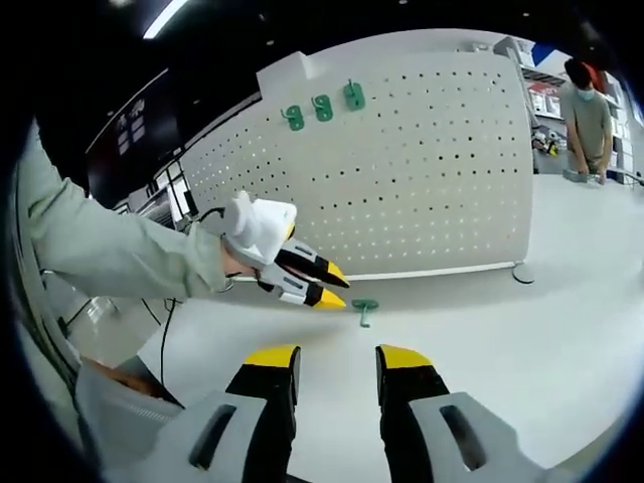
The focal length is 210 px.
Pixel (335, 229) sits 14.8 inches from the camera.
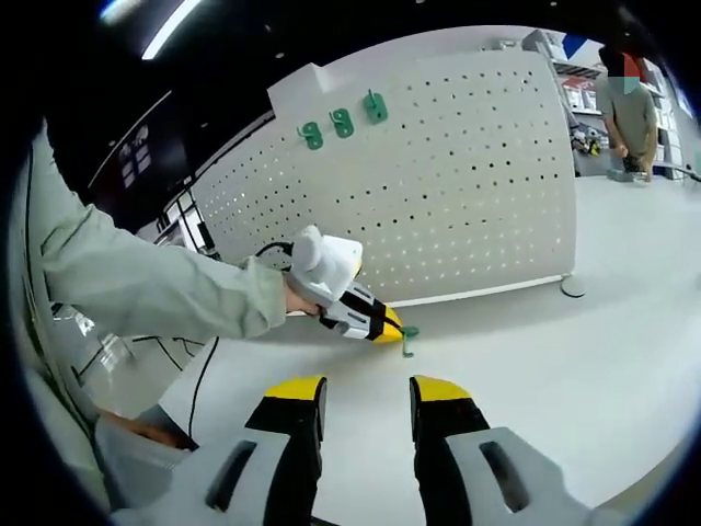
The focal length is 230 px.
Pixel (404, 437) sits 7.6 inches from the camera.
